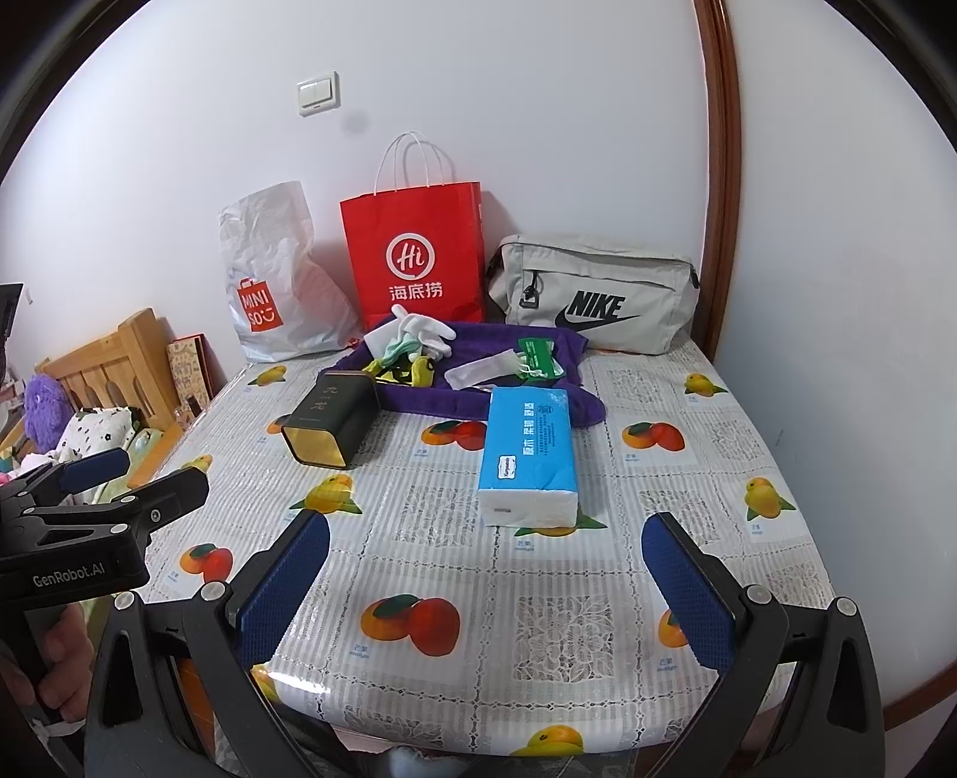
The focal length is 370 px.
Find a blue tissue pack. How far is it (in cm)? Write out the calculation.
Pixel: (526, 479)
Endpoints: (482, 457), (573, 457)
Apparent size = 573 - 482 = 91 px
Actual size: about 8.4 cm
Distance = focal length * actual size / apparent size = 370 * 8.4 / 91 = 34.2 cm
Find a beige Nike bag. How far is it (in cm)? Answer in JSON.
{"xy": [626, 298], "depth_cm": 55.7}
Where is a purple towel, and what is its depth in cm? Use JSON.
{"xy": [477, 342], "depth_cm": 62.9}
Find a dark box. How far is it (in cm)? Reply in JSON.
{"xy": [323, 433], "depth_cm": 37.8}
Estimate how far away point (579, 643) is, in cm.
23.9
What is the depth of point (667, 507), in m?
0.338
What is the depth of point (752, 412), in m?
0.599
